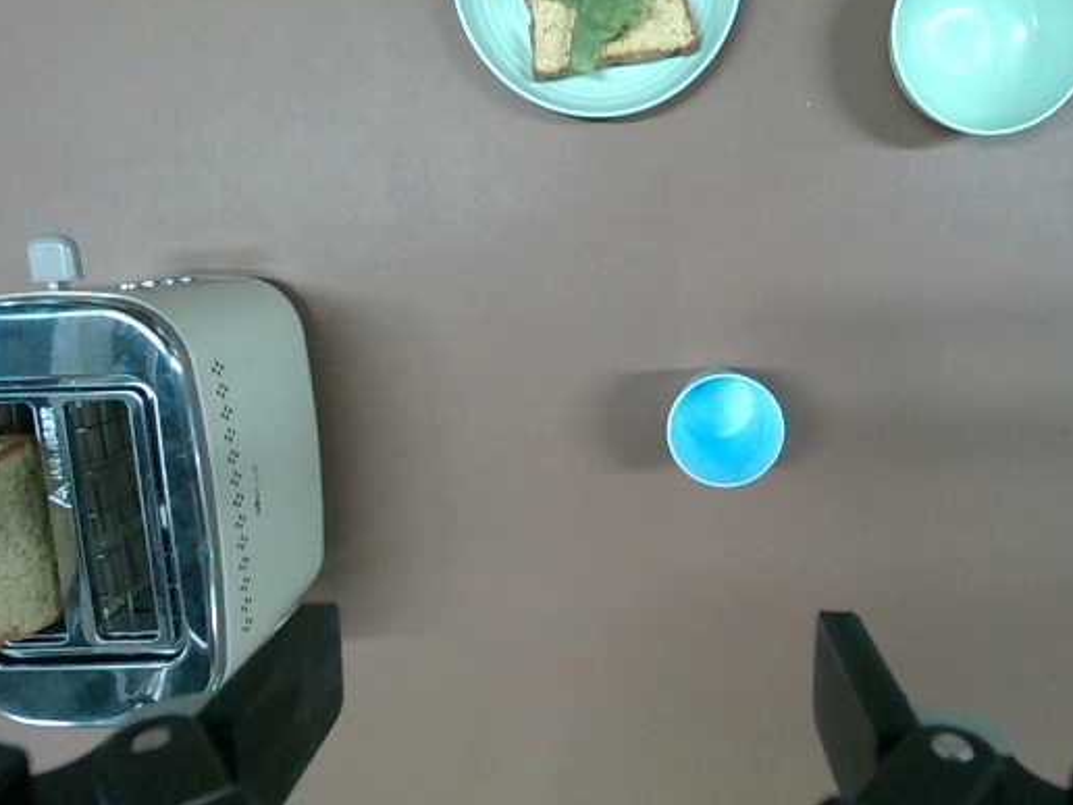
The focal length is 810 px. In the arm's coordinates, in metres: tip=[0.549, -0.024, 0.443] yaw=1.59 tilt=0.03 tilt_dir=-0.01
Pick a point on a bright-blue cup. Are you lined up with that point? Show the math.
Bright-blue cup: pixel (728, 423)
Going straight down, the gripper lands at: (617, 365)
Gap right in the image ≈ 0.082 m
Gap up in the image ≈ -0.044 m
Image right, in the arm's axes = (cos(yaw), sin(yaw)) = (cos(1.59), sin(1.59)) = (-0.019, 1.000)
Image up, in the arm's axes = (-sin(yaw), cos(yaw)) = (-1.000, -0.019)
Move = gap right × image right + gap up × image up = 0.082 × (-0.019, 1.000) + (-0.044) × (-1.000, -0.019) = (0.042, 0.083) m
Target = tip + move = (0.549, -0.024) + (0.042, 0.083) = (0.591, 0.059) m
Length of the move = √(0.042² + 0.083²) = 0.093 m
Lined up (within 0.02 m)? 0.093 ≥ 0.02, so no
